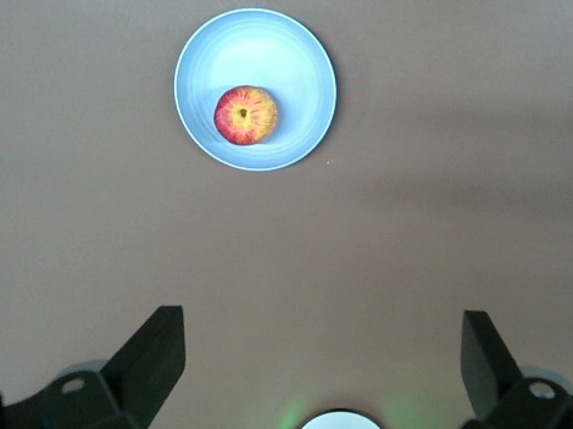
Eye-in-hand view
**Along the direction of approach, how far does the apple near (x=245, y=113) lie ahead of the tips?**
Something like 39.2 cm.

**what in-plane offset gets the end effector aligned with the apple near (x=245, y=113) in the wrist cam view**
11.6 cm to the left and 8.0 cm up to line up with the apple near (x=245, y=113).

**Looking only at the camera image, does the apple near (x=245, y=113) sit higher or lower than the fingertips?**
The apple near (x=245, y=113) is higher in the camera image.

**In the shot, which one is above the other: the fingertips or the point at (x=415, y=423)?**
In the shot, the fingertips are above the point at (x=415, y=423).

